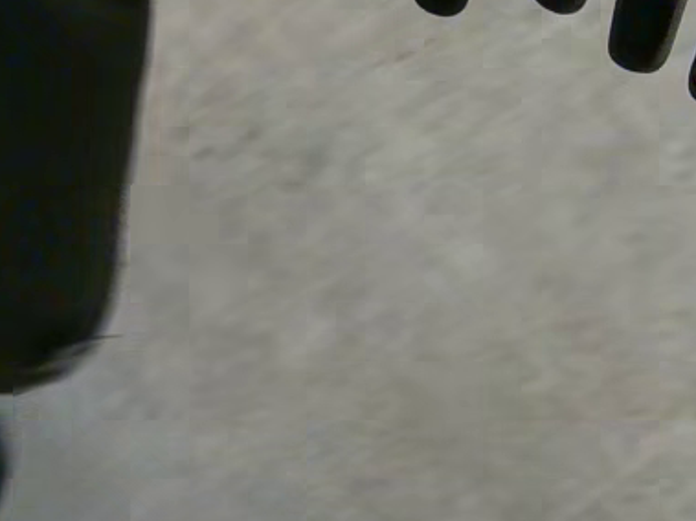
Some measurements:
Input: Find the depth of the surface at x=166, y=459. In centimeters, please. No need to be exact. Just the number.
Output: 69
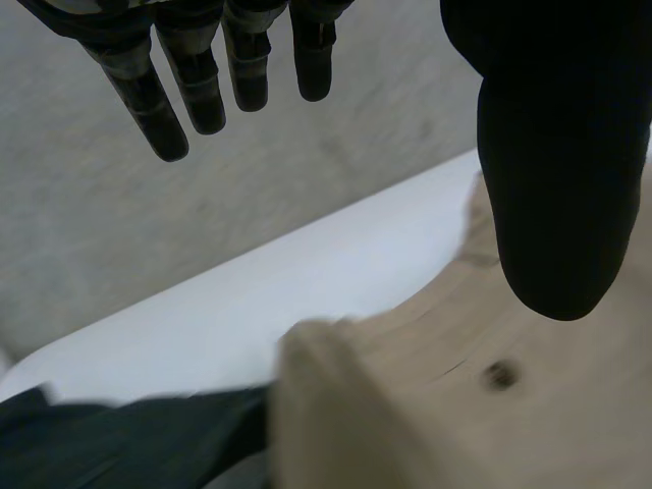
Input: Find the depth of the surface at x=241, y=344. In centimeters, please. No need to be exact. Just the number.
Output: 41
